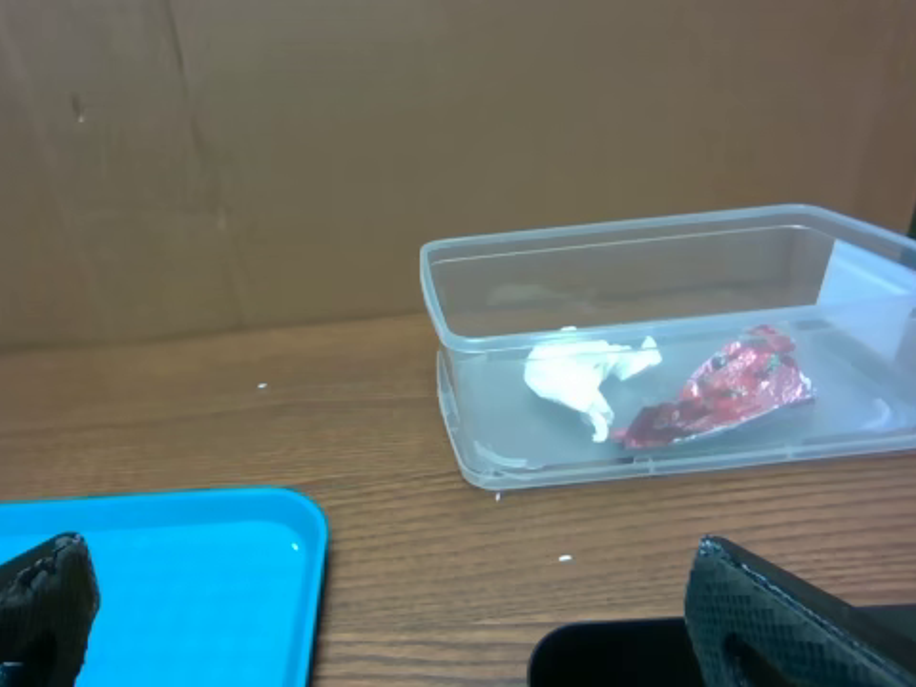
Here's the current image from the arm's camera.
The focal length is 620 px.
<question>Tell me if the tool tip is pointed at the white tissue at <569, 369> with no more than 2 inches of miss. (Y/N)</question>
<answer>N</answer>
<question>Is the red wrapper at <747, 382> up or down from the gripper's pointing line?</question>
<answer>down</answer>
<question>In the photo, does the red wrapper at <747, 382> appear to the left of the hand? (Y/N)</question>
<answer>N</answer>
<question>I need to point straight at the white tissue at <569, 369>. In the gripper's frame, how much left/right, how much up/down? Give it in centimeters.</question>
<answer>right 9.9 centimeters, then down 8.4 centimeters</answer>
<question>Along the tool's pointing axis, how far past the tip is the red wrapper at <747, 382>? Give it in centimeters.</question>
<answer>approximately 24.2 centimeters</answer>
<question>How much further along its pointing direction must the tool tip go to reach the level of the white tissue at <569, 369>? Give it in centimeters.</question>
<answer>approximately 23.2 centimeters</answer>
